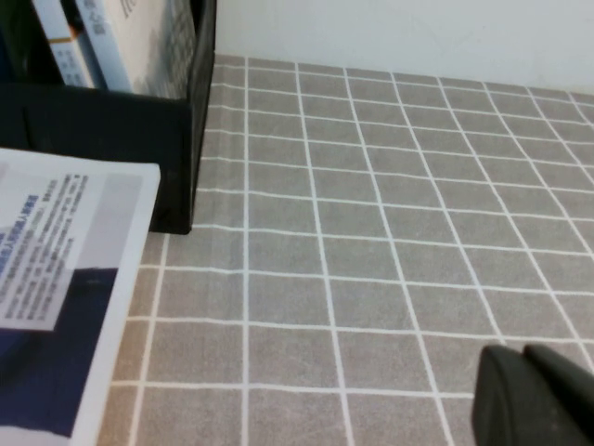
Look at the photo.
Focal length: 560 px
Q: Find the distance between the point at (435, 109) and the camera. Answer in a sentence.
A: The depth is 21.2 in.
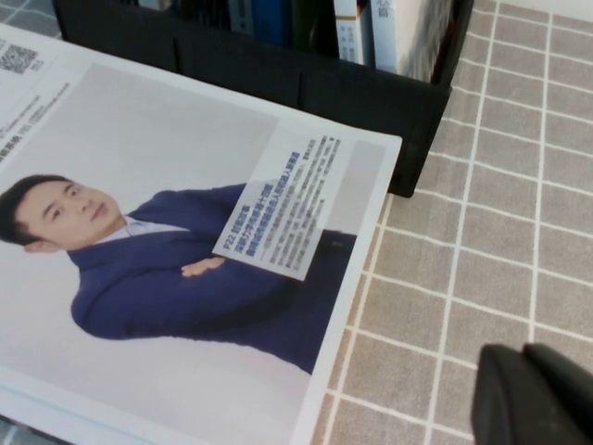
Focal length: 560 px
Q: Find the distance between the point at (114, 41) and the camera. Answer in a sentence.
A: The depth is 14.0 in.
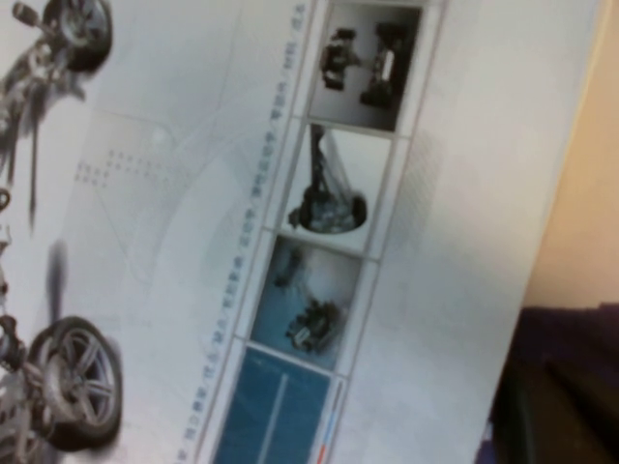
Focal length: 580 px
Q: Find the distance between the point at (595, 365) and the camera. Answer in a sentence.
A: The depth is 4.6 in.
